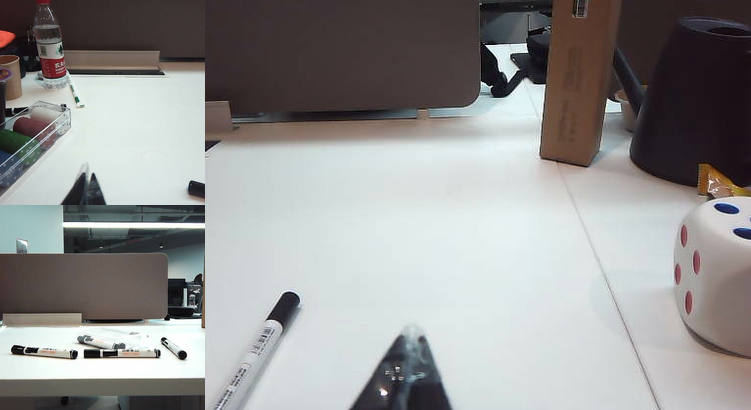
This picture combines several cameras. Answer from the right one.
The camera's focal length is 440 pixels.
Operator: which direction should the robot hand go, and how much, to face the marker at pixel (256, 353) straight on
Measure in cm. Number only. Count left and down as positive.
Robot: (+13.0, +18.7)
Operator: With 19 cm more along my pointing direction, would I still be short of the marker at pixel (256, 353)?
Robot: No.
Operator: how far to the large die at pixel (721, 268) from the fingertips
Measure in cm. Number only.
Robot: 26.1
